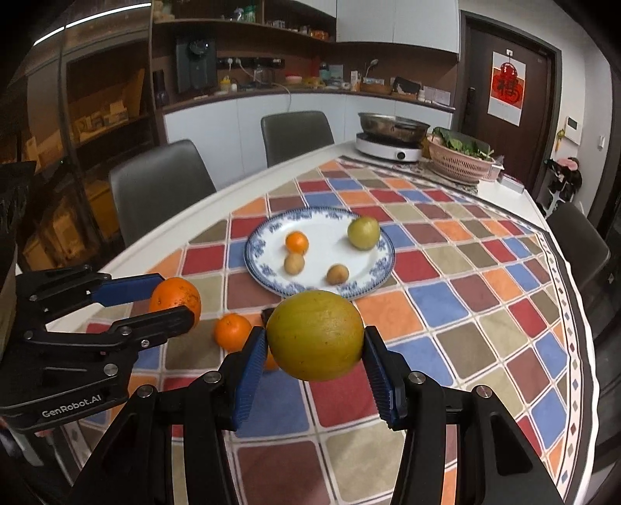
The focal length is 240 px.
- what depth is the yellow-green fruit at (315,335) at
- 3.9 inches.
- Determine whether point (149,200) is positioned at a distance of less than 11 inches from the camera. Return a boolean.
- False
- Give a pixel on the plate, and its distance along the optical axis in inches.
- (268,237), 14.4 inches
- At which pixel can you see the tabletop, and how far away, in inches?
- (458,295), 11.3 inches
